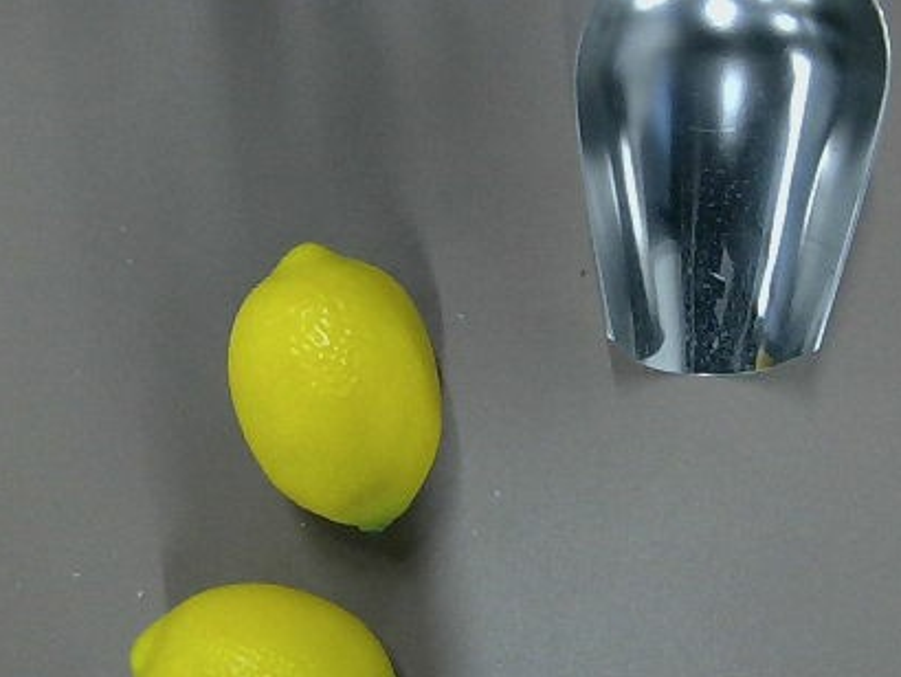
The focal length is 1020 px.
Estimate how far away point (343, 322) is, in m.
0.305
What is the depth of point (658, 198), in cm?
32.9
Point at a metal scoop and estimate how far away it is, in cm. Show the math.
Location: (732, 51)
Opposite edges: (576, 70), (886, 70)
Size in pixels = 886 − 576 = 310 px
Physical size ≈ 9.6 cm
Depth = focal length × physical size / size in pixels = 1020 × 9.6 / 310 = 31.6 cm
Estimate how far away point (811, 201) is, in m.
0.326
